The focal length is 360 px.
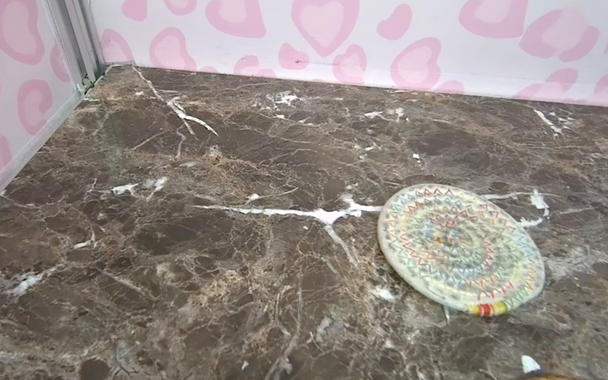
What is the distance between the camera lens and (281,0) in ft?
1.321

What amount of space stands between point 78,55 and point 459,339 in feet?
1.566

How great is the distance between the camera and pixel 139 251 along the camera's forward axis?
0.232 metres

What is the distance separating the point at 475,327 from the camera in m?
0.225

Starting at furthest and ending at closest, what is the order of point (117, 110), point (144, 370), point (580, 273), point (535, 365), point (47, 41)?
point (47, 41) → point (117, 110) → point (580, 273) → point (535, 365) → point (144, 370)

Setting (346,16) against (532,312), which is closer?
(532,312)

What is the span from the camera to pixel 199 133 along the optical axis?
33.3cm

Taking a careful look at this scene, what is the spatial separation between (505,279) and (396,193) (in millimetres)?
88

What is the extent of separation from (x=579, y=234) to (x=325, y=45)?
11.68 inches

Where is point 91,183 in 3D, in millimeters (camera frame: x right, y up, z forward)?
(-173, 5, 272)

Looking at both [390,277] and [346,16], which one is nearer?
[390,277]

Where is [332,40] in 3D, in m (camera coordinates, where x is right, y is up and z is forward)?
(0.029, 0.163, 0.429)

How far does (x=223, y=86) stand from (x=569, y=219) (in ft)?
1.096

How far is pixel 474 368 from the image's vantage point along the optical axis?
20.7 cm

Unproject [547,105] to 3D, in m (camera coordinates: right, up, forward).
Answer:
(0.258, 0.085, 0.425)

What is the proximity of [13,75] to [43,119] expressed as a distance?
0.058 meters

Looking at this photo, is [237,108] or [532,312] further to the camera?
[237,108]

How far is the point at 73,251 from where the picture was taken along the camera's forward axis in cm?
22.6

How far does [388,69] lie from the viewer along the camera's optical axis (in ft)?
1.476

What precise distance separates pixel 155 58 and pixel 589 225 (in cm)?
46.6

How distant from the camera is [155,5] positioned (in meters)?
0.405

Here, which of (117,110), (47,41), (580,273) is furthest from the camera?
(47,41)

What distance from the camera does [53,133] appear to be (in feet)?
1.013
